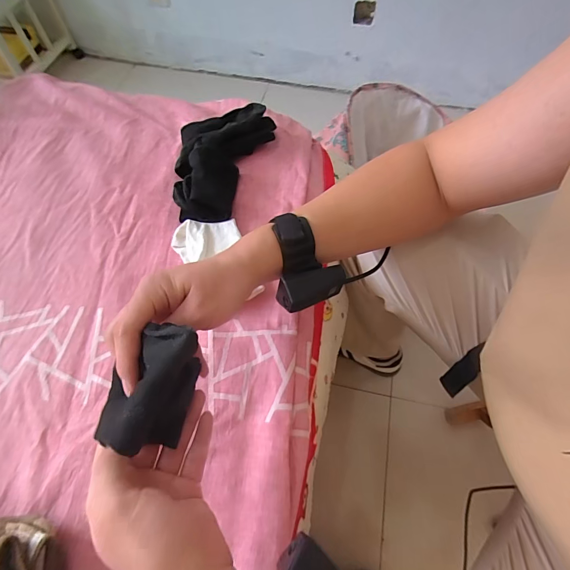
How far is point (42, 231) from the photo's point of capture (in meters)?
0.480

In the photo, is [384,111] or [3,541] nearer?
[3,541]

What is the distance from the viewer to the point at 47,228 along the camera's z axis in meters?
0.482

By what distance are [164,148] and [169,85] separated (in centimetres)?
119.4

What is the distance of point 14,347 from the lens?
409mm

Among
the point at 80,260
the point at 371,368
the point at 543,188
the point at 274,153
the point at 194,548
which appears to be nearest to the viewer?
the point at 194,548

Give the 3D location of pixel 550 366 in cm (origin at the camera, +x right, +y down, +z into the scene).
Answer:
(21.0, 6.4, 27.4)

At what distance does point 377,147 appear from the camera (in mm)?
1085

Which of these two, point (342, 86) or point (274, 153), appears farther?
point (342, 86)

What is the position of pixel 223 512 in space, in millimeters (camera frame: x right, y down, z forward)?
(-59, 218, 333)

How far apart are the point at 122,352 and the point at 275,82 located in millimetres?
1531

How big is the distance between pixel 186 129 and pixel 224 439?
1.442 feet

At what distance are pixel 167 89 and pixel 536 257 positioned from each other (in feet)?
5.419

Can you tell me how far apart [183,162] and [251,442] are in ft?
1.230

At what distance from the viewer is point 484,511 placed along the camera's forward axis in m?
0.764

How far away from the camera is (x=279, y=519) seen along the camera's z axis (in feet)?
1.065

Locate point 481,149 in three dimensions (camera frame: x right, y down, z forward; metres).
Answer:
(0.177, -0.122, 0.312)

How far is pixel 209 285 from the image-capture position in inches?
11.74

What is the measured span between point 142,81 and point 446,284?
161.8cm

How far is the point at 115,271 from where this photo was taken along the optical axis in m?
0.449

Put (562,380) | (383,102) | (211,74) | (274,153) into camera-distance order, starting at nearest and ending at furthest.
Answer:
1. (562,380)
2. (274,153)
3. (383,102)
4. (211,74)

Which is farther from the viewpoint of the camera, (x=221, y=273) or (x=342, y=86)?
(x=342, y=86)

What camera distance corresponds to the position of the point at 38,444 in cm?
35.5
